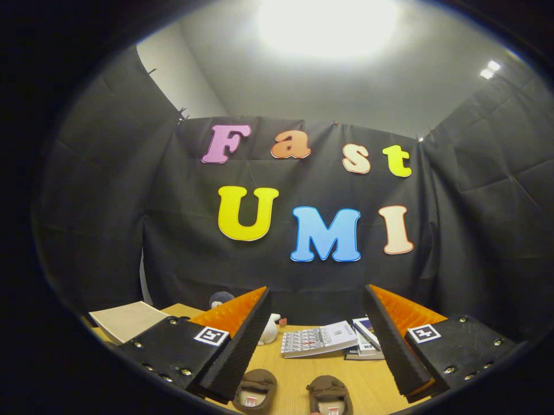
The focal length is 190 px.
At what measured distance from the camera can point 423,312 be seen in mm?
72

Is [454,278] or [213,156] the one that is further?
[213,156]

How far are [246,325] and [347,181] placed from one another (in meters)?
1.045

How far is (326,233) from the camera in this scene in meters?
0.921

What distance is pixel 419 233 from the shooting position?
843 millimetres

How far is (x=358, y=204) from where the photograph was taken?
96.1cm

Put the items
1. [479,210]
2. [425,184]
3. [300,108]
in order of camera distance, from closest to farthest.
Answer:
[479,210]
[425,184]
[300,108]

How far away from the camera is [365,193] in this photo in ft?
3.215

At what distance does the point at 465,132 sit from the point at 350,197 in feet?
2.727

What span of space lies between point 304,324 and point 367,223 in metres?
0.695

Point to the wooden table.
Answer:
(313, 369)

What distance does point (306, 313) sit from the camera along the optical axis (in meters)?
0.790

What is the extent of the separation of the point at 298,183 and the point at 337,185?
8.66 inches

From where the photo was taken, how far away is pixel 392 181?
990mm

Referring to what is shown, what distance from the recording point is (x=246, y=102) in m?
2.429

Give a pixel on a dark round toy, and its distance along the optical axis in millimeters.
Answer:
[220, 298], 543 millimeters

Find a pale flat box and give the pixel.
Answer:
(126, 320)

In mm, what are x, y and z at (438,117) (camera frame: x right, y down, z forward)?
(1983, -1421, 1506)

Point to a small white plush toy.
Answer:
(269,329)

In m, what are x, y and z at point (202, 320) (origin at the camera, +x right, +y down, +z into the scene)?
(-0.050, 0.076, 0.089)

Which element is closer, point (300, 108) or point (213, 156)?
point (213, 156)
